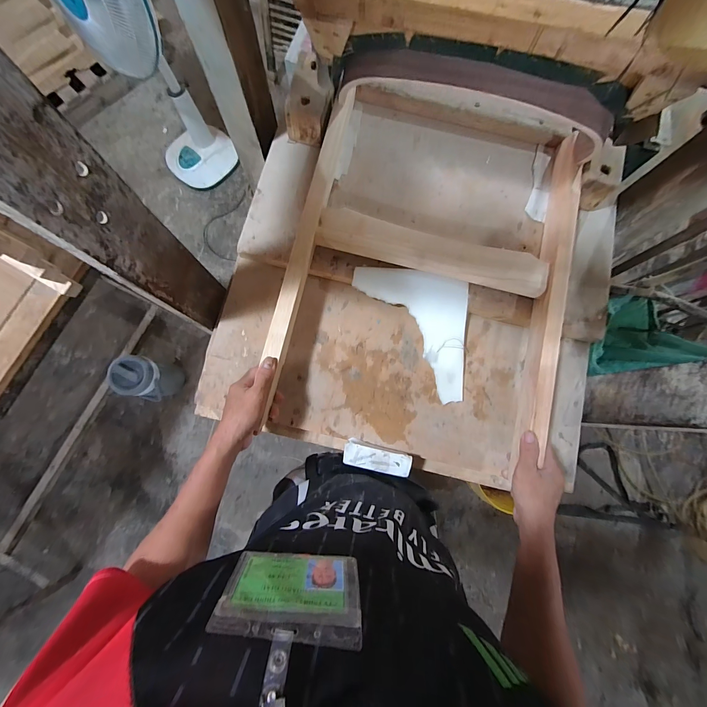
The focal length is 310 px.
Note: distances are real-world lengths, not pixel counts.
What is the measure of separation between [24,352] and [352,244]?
29.80 inches

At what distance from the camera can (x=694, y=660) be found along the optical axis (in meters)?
1.330

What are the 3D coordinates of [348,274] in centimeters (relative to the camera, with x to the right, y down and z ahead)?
(-1.0, -16.0, 62.8)

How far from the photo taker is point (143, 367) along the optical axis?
3.891 feet

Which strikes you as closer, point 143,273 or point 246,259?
point 143,273

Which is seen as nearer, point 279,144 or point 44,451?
point 279,144

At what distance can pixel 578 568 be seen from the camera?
1.394m

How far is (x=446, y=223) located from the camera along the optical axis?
64.8cm

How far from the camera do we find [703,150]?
527 millimetres

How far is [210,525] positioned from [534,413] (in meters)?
0.532

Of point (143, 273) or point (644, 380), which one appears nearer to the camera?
point (143, 273)

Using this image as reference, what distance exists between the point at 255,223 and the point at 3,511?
5.811 feet

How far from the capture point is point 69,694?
0.560 ft

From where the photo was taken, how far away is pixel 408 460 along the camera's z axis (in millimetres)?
551

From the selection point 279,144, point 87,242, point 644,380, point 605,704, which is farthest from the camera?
point 605,704

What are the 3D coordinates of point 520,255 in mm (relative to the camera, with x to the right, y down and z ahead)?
(314, -184, 583)

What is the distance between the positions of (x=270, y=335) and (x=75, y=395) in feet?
4.980

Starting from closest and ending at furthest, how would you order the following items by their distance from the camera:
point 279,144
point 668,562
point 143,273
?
point 143,273 < point 279,144 < point 668,562

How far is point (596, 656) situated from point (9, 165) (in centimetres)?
217.0

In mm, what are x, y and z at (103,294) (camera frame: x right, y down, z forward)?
(-1185, -280, 1465)

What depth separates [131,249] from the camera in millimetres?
398

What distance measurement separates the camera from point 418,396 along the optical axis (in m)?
0.617

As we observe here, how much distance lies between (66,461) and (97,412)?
232 mm
